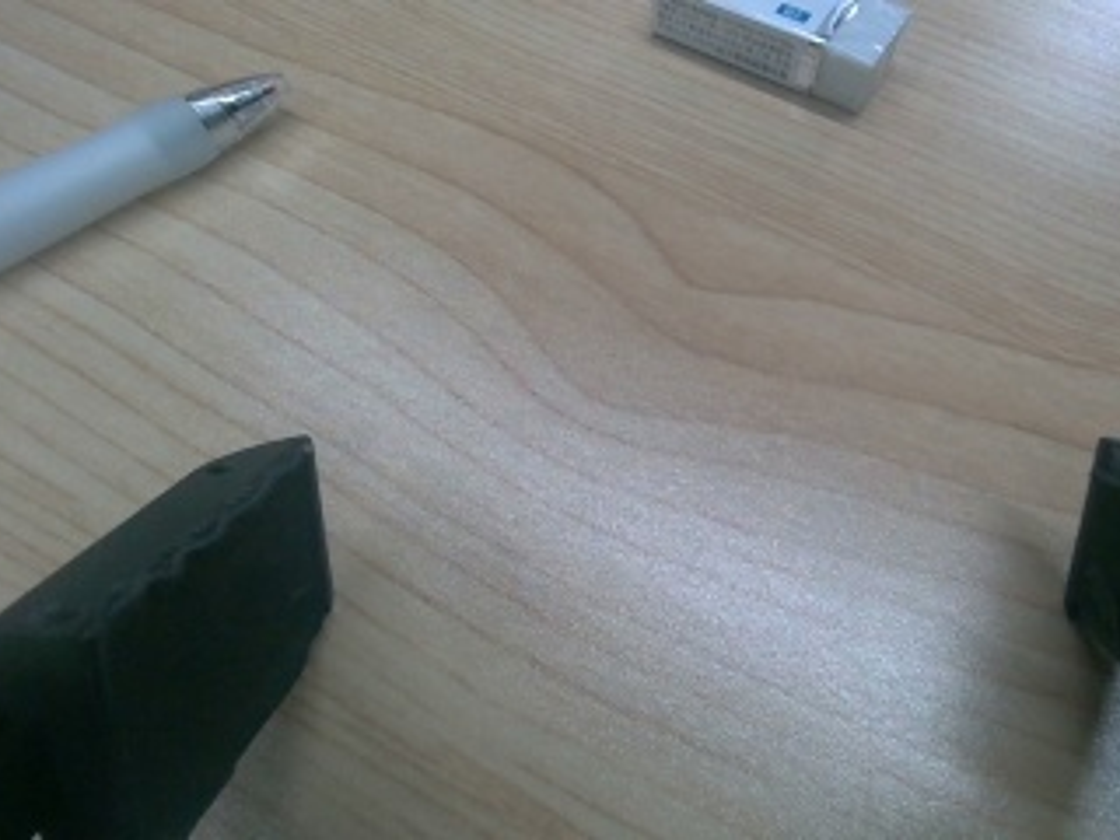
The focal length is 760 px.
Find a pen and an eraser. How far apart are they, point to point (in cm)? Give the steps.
Pen: at (61, 173), depth ~ 11.8 cm
Eraser: at (782, 36), depth ~ 13.1 cm
Offset across the image ~ 11.8 cm
Depth offset = 13.1 - 11.8 = 1.3 cm
Total distance = sqrt(offset across the image**2 + depth offset**2) = sqrt(11.8**2 + 1.3**2) = 11.9 cm
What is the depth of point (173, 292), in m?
0.119
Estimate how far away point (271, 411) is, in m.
0.109
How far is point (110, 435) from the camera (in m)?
0.108
